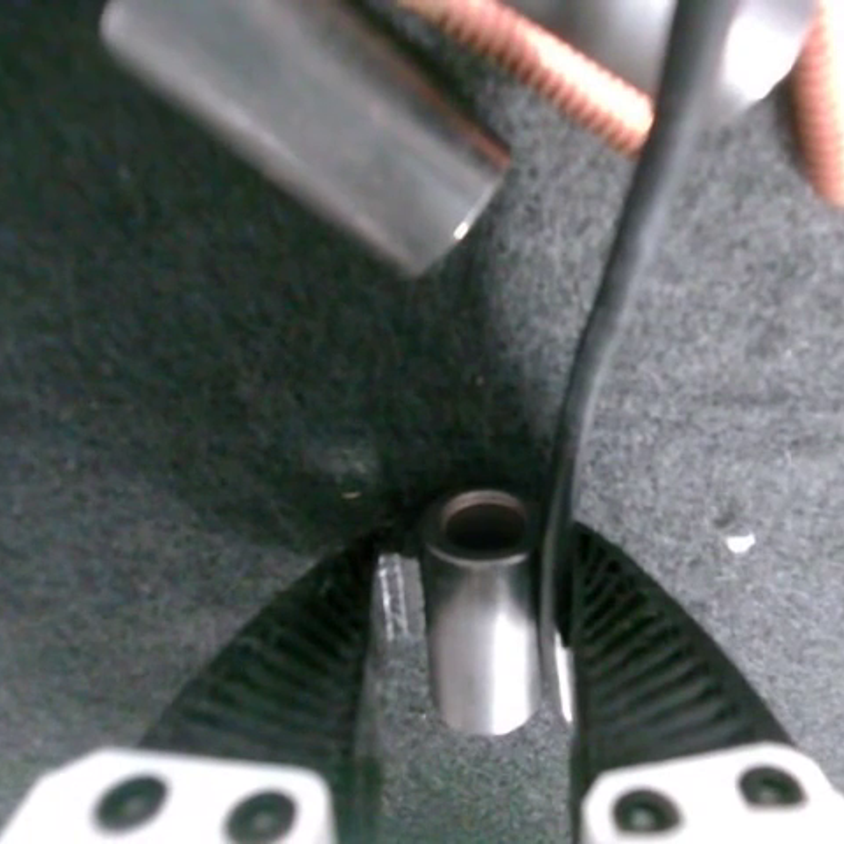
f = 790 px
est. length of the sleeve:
41mm
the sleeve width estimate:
17mm
